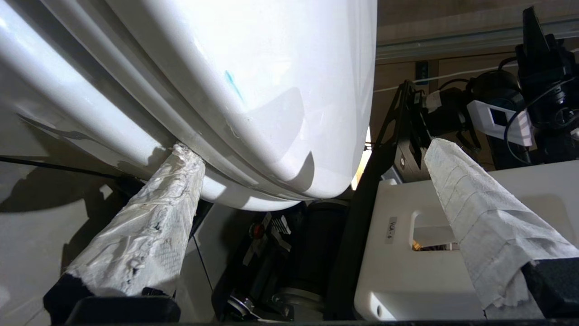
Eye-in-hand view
Prompt: If you measured from the camera, would the spot at pixel (434, 63) or the spot at pixel (78, 224) be closer?
[A] the spot at pixel (434, 63)
[B] the spot at pixel (78, 224)
Response: B

Prompt: Depth to the spot at pixel (529, 192), please.
[A] 8.3 inches
[B] 12.0 inches
[C] 5.7 inches
Response: B

Prompt: camera to the spot at pixel (475, 52) distance pls
[A] 48.3 inches
[B] 22.9 inches
Response: A

Prompt: What's the depth to the spot at pixel (391, 194)?
[A] 15.9 inches
[B] 9.5 inches
[C] 3.4 inches
[D] 5.7 inches
Response: A

Prompt: Distance from the spot at pixel (529, 192) to the spot at pixel (475, 52)?
[A] 76.6 inches
[B] 46.8 inches
Response: B

Prompt: Is the spot at pixel (420, 203) or the spot at pixel (42, 228) the nearer one?
[A] the spot at pixel (42, 228)
[B] the spot at pixel (420, 203)
Response: B

